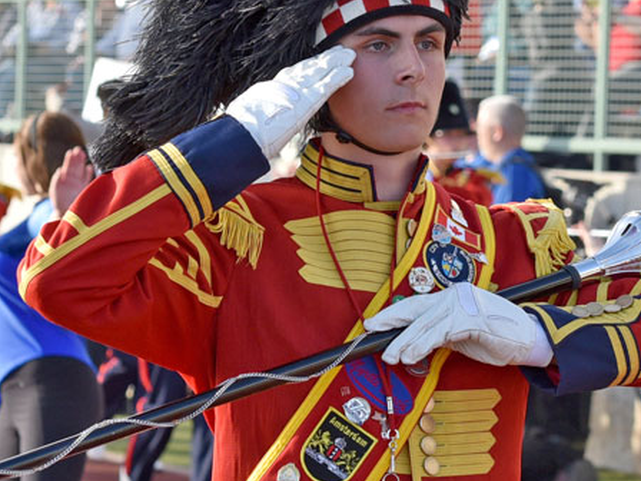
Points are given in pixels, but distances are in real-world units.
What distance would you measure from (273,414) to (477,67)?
47.6 feet

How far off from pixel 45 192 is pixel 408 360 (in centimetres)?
699

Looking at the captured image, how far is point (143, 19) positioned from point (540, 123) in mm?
13215

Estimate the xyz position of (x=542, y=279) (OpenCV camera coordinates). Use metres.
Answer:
(0.37, 0.07, 6.07)

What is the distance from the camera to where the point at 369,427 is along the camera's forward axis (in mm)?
5871

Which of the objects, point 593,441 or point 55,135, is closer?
point 55,135

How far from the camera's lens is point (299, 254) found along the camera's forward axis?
6.01 meters

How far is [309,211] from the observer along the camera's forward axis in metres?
6.15

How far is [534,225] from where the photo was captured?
6439 mm

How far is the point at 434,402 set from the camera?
5.93m

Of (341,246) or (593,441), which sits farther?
(593,441)

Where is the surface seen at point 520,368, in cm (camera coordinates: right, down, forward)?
(33, 21, 600)

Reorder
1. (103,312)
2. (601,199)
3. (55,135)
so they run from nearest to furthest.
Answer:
(103,312) < (55,135) < (601,199)

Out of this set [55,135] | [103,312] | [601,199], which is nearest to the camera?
[103,312]

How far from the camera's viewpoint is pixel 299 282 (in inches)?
235

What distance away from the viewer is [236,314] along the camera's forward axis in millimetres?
5960

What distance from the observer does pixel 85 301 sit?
556cm

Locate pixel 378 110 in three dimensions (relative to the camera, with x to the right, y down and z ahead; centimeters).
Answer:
(10, -22, 600)

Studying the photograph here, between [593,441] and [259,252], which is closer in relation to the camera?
[259,252]

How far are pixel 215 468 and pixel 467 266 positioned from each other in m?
0.55

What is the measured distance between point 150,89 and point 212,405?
82 cm

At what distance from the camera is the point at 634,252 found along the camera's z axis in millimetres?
6123

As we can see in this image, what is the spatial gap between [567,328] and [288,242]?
1.65 feet
